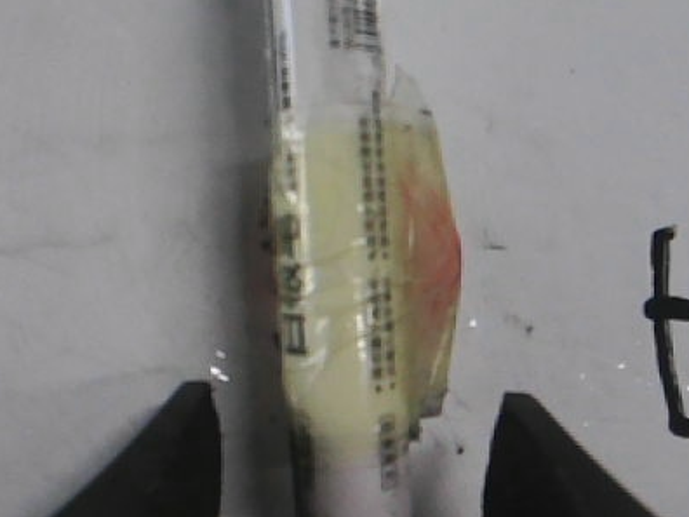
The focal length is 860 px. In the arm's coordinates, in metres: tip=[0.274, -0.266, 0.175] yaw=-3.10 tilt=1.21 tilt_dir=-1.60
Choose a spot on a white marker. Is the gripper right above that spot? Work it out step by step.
White marker: at (354, 279)
Going straight down, the gripper lands at: (351, 454)
Offset right in the image ≈ -0.006 m
Offset up in the image ≈ 0.004 m
Image right, in the arm's axes = (cos(yaw), sin(yaw)) = (cos(-3.10), sin(-3.10)) = (-0.999, -0.042)
Image up, in the arm's axes = (-sin(yaw), cos(yaw)) = (0.042, -0.999)
Move = offset right × image right + offset up × image up = -0.006 × (-0.999, -0.042) + 0.004 × (0.042, -0.999) = (0.006, -0.004) m
New position = tip + move = (0.274, -0.266) + (0.006, -0.004) = (0.280, -0.270) m
Distance to move = √(0.006² + (-0.004)²) = 0.007 m
Lined up (within 0.02 m)? 0.007 < 0.02, so yes
